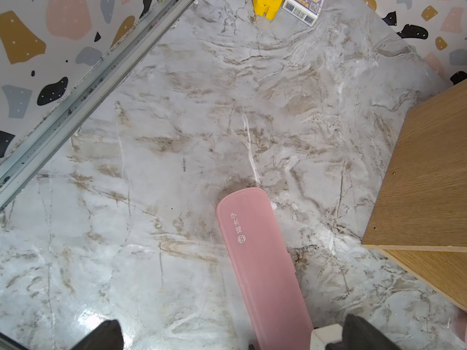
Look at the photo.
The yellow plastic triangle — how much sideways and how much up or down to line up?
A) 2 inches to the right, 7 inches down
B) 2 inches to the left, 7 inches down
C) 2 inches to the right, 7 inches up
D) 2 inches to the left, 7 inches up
C) 2 inches to the right, 7 inches up

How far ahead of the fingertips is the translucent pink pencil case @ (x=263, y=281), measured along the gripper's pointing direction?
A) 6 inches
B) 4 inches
A) 6 inches

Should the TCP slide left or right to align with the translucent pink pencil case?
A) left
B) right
B) right

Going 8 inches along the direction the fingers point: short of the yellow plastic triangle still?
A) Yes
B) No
A) Yes

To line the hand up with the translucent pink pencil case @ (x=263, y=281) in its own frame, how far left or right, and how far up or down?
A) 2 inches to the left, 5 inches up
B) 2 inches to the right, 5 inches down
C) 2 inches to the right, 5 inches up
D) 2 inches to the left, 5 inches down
B) 2 inches to the right, 5 inches down

